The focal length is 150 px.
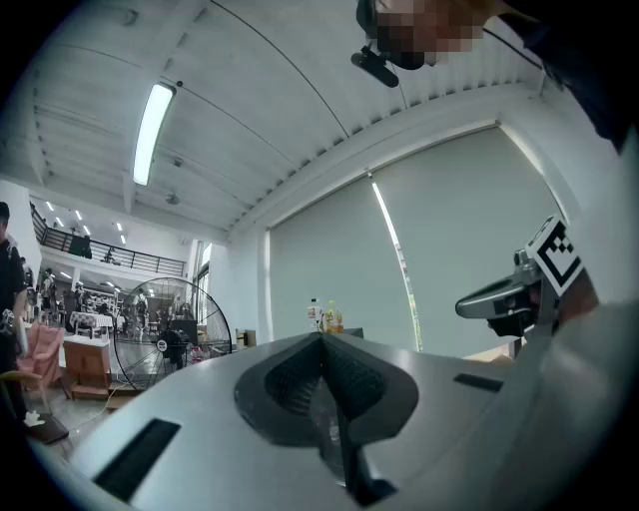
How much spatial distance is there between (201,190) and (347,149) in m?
2.080

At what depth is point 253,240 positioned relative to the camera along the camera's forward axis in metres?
2.334

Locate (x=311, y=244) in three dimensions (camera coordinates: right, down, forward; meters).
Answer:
(-0.061, -0.189, 1.861)

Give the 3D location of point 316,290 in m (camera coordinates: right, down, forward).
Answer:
(0.001, 0.359, 1.683)

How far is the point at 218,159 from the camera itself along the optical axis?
1428 millimetres

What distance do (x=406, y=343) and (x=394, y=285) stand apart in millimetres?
502

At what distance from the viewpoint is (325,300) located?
1.582 meters

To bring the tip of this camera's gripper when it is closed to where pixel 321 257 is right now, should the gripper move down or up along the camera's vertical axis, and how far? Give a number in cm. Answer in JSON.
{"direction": "up", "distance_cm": 6.8}

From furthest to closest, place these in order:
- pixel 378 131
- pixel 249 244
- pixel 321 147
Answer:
pixel 249 244
pixel 321 147
pixel 378 131

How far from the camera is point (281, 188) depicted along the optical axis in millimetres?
2007

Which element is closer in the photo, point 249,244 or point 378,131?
point 378,131

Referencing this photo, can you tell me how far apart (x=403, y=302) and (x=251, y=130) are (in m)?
2.216

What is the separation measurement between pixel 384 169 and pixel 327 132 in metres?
0.749

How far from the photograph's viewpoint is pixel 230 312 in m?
2.384

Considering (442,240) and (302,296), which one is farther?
(302,296)

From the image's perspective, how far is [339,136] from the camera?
4.663ft

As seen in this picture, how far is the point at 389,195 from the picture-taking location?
1.367m

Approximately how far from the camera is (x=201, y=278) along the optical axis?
16.056 feet

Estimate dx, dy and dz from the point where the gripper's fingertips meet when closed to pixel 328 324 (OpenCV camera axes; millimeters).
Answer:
(73, 353, 777)

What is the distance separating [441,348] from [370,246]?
1083 millimetres

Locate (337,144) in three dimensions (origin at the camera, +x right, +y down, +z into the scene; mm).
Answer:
(260, -1359, 1517)

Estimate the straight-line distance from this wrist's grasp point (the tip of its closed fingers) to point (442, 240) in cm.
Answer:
139.9

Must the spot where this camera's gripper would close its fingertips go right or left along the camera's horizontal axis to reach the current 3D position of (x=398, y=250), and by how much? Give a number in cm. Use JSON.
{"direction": "right", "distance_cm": 72.8}

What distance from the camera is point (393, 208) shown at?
4.352 feet

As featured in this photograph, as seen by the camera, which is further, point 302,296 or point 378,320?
point 302,296

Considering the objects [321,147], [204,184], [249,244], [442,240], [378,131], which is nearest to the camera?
[442,240]

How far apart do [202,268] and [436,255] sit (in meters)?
6.415
